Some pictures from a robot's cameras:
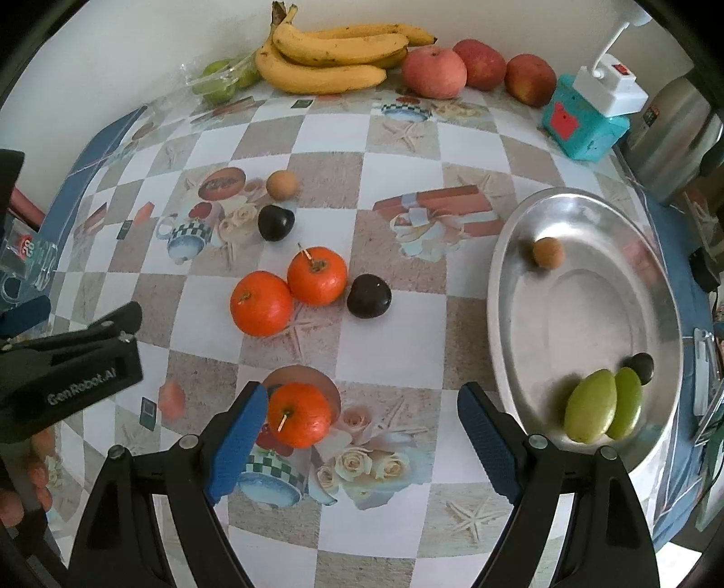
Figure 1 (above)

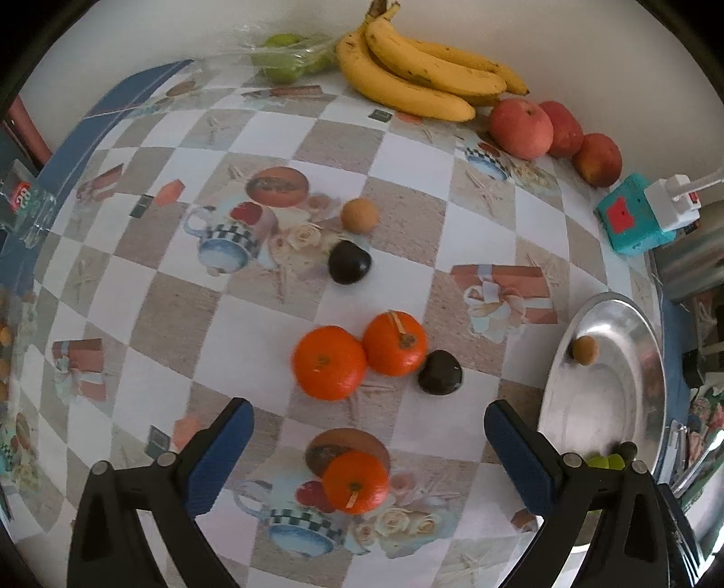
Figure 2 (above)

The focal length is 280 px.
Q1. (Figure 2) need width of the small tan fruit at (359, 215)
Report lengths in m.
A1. About 0.027 metres.

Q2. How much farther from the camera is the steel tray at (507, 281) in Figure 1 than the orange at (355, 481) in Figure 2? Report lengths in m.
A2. 0.040 metres.

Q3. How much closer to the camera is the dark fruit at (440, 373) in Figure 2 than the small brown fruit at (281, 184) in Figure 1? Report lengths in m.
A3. 0.034 metres.

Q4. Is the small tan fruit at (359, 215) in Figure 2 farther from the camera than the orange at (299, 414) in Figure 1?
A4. Yes.

